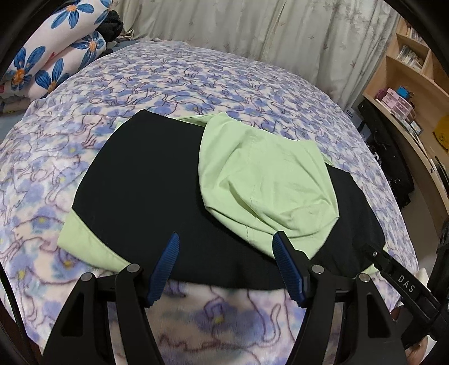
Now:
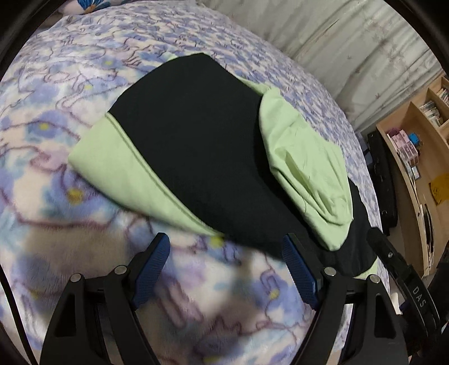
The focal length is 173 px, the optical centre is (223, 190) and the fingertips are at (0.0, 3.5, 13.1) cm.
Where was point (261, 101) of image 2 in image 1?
[203, 135]
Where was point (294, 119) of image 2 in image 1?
[240, 140]
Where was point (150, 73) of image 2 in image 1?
[100, 151]
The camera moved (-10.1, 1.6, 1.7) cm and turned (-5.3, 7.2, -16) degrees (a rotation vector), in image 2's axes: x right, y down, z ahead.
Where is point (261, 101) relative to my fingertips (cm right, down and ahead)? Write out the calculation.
Match in image 1: (203, 135)
Lens distortion: too large to triangulate
Depth ≈ 25.0 cm
Right of the camera ≈ 6.3 cm
Down from the camera ≈ -14.5 cm
Offset = (right, down, depth) − fingertips = (6.3, -14.5, 25.0) − (0.0, 3.5, 13.1) = (6.3, -18.0, 11.9) cm
Between the fingers? no
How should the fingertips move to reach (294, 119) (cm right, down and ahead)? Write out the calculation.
Match in image 1: (240, 140)
Lens distortion: too large to triangulate
Depth ≈ 26.6 cm
Right of the camera ≈ 12.4 cm
Down from the camera ≈ -12.4 cm
Offset = (right, down, depth) − fingertips = (12.4, -12.4, 26.6) − (0.0, 3.5, 13.1) = (12.4, -15.9, 13.5) cm
Between the fingers? no
